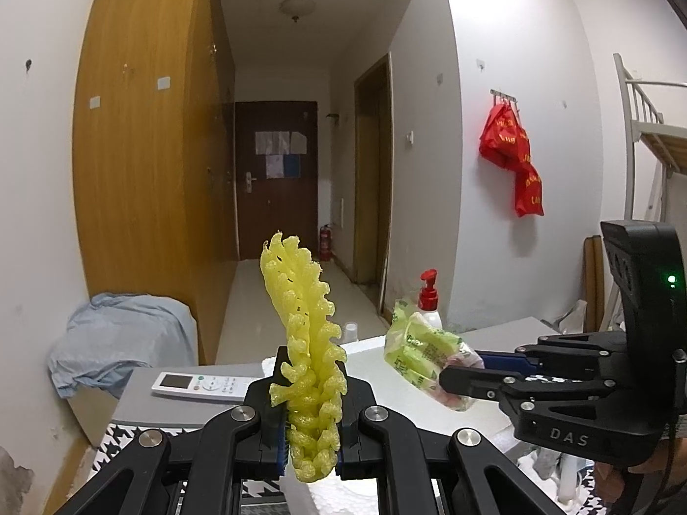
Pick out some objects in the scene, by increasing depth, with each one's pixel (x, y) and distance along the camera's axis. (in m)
white remote control: [206, 387], 0.428 m
light blue cloth: [111, 335], 1.004 m
red plastic bag: [503, 142], 1.097 m
red plastic bag: [528, 184], 1.219 m
brown door: [373, 126], 2.496 m
brown door: [276, 162], 3.594 m
red fire extinguisher: [325, 246], 3.820 m

